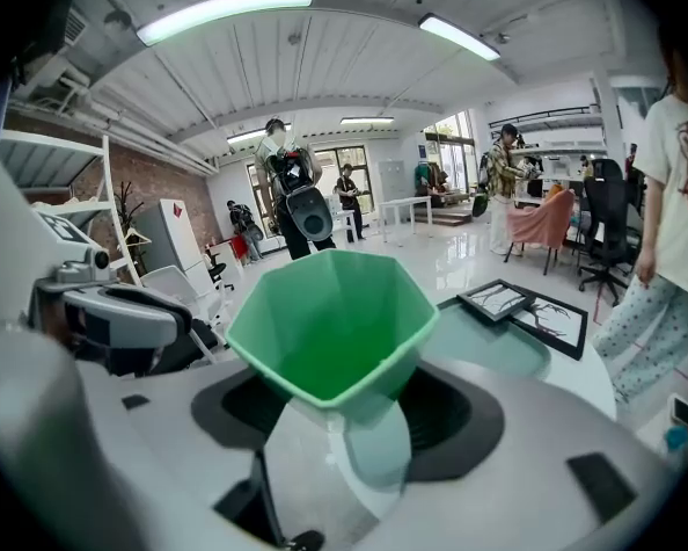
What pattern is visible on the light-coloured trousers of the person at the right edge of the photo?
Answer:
Small scattered dark spots
Quick check: how far is the surface at x=358, y=162 from the surface at x=366, y=194?
Answer:
92 centimeters
depth from camera for the grey-green tray near x=480, y=339
Answer:
26 centimeters
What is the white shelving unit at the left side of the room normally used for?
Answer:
Storing or displaying items
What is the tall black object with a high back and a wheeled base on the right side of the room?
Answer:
It is an office chair.
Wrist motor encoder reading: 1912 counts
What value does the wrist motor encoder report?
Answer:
1912 counts
In the actual world, the grey-green tray near x=480, y=339 is how far from the surface at x=392, y=153?
Answer:
550 centimeters
Estimate the distance between the camera and the surface at x=498, y=214.
Answer:
158 centimeters
